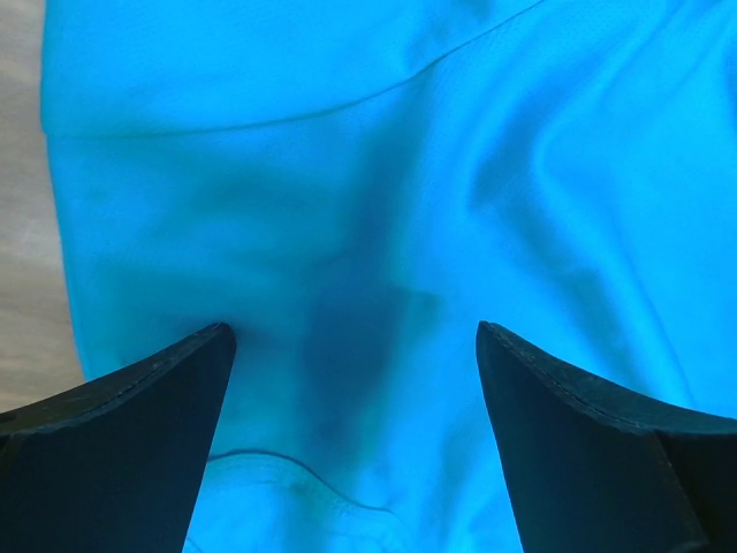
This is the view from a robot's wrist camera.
Along the viewing direction, how far away is the spot at pixel 265,356? No need to be exact. Spell it out.
Fifteen centimetres
In this image, which is closer: the spot at pixel 592,425 or the spot at pixel 481,237?
The spot at pixel 592,425
I need to know if the spot at pixel 340,419 is closer than 30 centimetres to the camera. Reply YES or NO.
YES
Tell which is farther away: the spot at pixel 143,104 or the spot at pixel 514,164.
The spot at pixel 514,164
I'd like the distance from the camera to the spot at pixel 311,391. No need to be exact. Spell it out.
Sixteen centimetres
